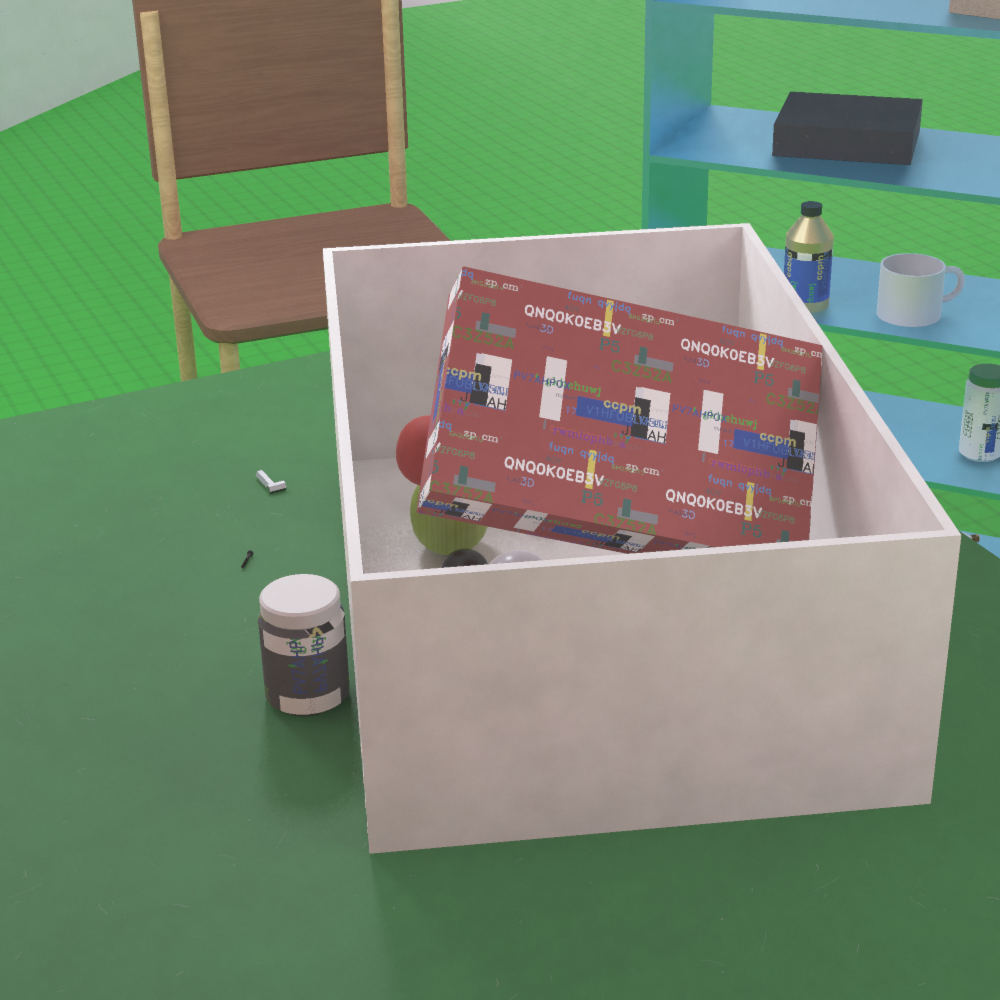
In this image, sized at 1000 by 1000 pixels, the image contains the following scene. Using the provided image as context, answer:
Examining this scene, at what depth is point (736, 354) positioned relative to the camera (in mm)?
1460

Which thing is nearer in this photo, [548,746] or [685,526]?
[548,746]

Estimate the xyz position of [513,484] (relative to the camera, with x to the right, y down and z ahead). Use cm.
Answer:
(1.0, -1.2, 138.2)

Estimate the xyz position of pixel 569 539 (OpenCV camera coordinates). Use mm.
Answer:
(54, 31, 1430)

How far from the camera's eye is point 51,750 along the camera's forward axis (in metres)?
1.392

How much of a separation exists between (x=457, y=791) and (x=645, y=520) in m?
0.267

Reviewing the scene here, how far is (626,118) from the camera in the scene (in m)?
5.029

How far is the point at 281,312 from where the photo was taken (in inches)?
105.45

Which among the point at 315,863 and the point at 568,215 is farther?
the point at 568,215

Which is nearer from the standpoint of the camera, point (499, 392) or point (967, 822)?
point (967, 822)

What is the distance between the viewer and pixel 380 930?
1.210 metres

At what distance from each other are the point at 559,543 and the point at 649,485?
0.252 meters

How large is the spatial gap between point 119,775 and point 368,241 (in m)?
1.683

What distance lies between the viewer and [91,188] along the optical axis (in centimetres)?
460.2

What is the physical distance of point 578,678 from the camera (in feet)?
4.032

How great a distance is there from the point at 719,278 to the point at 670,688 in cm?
61.6

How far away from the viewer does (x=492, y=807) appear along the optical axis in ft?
4.173
